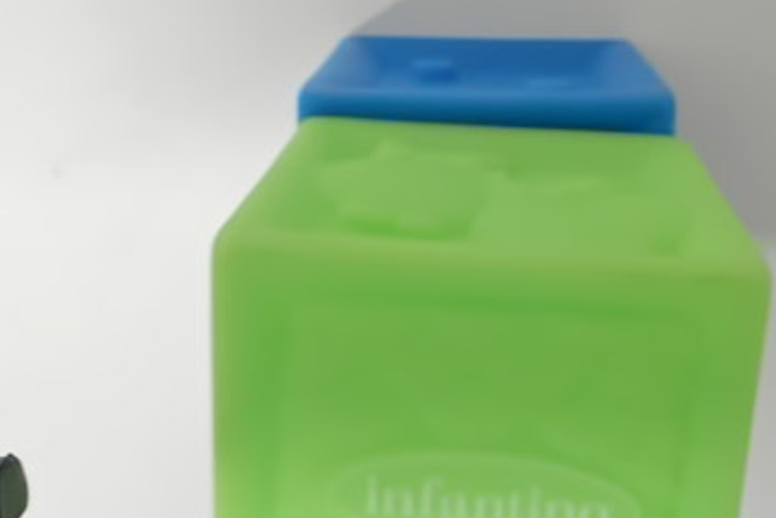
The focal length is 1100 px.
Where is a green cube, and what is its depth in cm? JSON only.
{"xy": [490, 333], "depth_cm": 10.7}
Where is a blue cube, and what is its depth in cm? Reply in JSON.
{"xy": [584, 86], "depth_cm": 16.5}
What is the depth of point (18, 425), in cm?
22.5
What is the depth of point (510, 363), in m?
0.108
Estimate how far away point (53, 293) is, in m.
0.217
